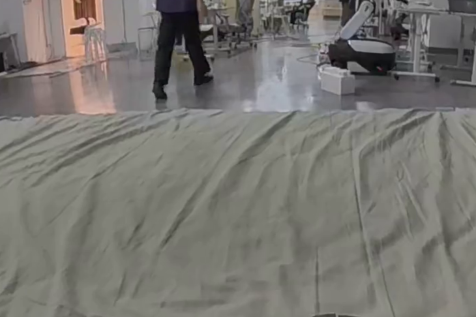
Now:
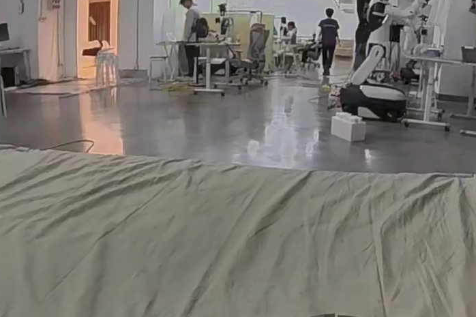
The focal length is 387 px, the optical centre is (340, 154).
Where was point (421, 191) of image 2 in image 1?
[401, 122]
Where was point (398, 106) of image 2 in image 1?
[387, 59]
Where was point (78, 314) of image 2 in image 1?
[70, 243]
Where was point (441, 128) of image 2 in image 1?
[431, 79]
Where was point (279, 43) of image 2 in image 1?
[266, 7]
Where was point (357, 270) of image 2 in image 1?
[335, 188]
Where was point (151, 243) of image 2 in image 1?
[140, 179]
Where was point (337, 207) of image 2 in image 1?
[318, 138]
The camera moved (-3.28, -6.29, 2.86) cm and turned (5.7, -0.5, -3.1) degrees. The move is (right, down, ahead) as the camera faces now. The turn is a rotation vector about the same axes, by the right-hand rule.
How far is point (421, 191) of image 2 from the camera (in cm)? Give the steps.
Same point in image 1: (401, 122)
Lens distortion: small
Corrected for the turn = (401, 122) rotated by (-5.7, 0.5, 3.1) degrees = (405, 164)
Shift in y = 164 - 191 = -27 px
Pixels from centre = 164 - 154 = 10 px
Depth = (focal length × move down - pixels from centre × move ahead) / shift = (387 × (-6.29) - 10 × 2.86) / (-27) = (-2434.23 - 28.6) / (-27) = -2462.83 / (-27) = 91.2 cm
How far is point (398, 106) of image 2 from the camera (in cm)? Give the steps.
Same point in image 1: (387, 59)
Lens distortion: small
Corrected for the turn = (387, 59) rotated by (-5.7, 0.5, 3.1) degrees = (393, 102)
Shift in x = 393 - 398 = -5 px, too small to triangulate
Depth by eye ≈ 401.7 cm
